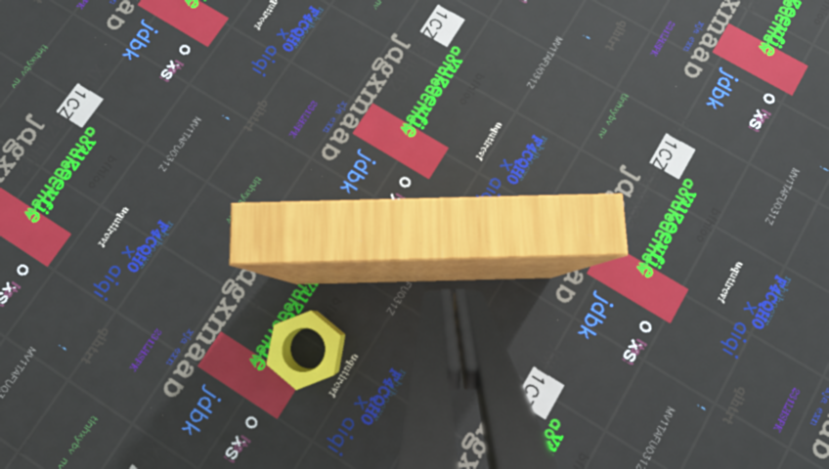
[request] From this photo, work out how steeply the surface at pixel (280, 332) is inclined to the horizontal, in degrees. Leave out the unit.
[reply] 1
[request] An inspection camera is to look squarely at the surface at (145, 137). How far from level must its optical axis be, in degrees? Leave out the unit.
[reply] 90
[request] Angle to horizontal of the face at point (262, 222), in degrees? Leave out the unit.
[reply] 0
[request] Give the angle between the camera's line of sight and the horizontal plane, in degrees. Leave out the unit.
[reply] 81
